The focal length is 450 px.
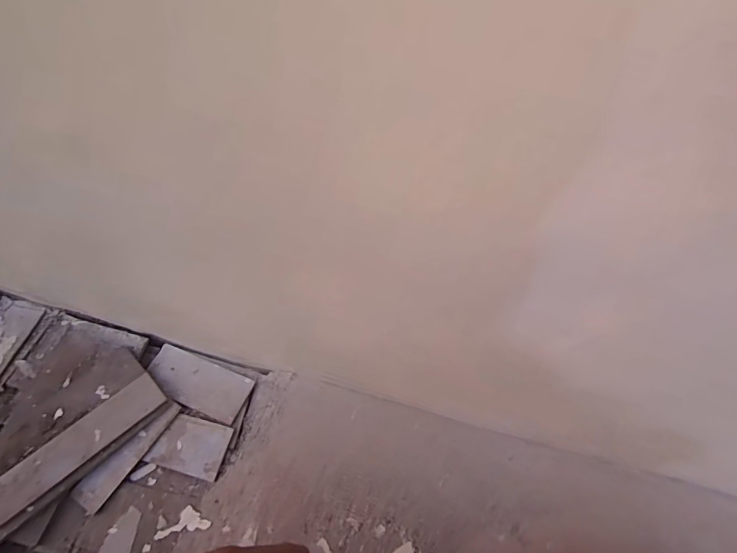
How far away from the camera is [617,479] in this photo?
2.419 feet

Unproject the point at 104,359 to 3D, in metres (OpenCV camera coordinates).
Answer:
(-0.487, 0.153, 0.818)

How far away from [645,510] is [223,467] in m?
0.678

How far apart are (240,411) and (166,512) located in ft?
0.616

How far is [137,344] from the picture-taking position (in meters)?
0.848

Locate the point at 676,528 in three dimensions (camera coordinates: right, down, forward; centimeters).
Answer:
(46.1, 37.8, 67.9)

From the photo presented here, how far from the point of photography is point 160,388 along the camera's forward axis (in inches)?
31.20

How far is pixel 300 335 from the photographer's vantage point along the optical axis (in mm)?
744

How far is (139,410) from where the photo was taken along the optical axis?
76.9cm

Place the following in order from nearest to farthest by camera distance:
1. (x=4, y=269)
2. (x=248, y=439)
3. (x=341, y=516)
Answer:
(x=341, y=516) → (x=248, y=439) → (x=4, y=269)

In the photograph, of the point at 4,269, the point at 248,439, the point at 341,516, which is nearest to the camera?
the point at 341,516

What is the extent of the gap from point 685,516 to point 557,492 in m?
0.180

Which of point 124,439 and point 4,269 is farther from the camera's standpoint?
point 4,269

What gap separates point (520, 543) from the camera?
703 millimetres

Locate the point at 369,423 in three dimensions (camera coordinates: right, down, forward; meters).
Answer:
(0.001, 0.256, 0.780)

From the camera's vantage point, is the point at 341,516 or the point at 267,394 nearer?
the point at 341,516

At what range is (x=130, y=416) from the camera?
76.4 cm

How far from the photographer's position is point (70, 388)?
789mm

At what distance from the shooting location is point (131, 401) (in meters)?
0.774

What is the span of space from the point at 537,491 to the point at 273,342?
0.503 meters

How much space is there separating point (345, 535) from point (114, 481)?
0.389 metres

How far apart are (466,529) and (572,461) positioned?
21.6 cm

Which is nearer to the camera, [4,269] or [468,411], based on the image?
[468,411]
